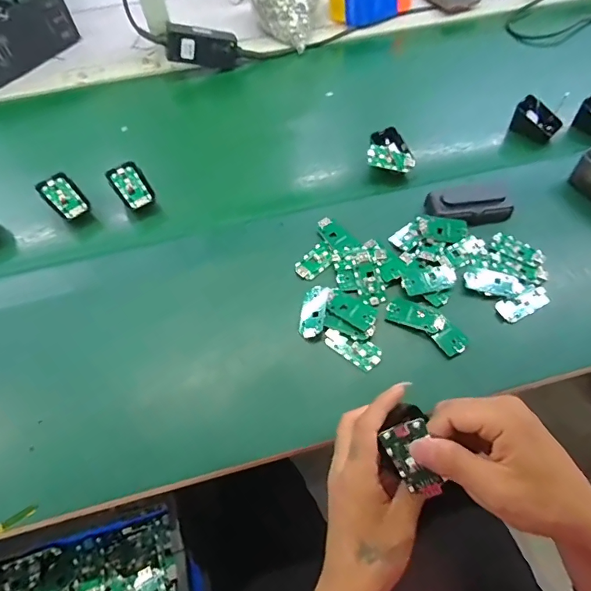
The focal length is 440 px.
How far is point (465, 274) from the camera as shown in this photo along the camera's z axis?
0.52m

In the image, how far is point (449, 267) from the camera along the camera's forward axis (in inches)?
20.69

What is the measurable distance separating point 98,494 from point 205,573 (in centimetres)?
16.5

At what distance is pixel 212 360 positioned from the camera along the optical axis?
50.0cm

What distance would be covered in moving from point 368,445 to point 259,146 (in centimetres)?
74.7

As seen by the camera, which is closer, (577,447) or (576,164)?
(576,164)

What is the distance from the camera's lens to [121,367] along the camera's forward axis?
0.50 meters

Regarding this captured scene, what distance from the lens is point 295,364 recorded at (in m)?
0.48

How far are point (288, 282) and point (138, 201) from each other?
0.24 meters

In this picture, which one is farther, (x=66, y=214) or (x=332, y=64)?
(x=332, y=64)

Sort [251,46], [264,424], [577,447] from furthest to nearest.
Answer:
[577,447] → [251,46] → [264,424]

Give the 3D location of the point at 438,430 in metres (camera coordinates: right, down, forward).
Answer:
(0.097, 0.092, 0.294)

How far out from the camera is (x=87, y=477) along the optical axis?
430mm

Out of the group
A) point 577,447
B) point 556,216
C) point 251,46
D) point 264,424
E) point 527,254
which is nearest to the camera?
point 264,424

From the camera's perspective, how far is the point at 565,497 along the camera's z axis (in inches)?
10.14

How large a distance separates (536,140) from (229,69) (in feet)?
1.74

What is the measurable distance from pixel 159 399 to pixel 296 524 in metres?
0.22

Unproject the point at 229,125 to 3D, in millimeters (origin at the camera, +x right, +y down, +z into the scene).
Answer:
(-126, -325, 865)

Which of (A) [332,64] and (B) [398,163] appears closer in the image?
(B) [398,163]

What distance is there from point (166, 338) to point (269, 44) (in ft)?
1.99

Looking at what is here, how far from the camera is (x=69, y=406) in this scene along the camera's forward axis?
0.47 m

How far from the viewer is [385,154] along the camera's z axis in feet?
1.99

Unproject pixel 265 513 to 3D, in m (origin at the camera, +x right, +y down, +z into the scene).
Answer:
(-0.035, 0.256, 0.513)
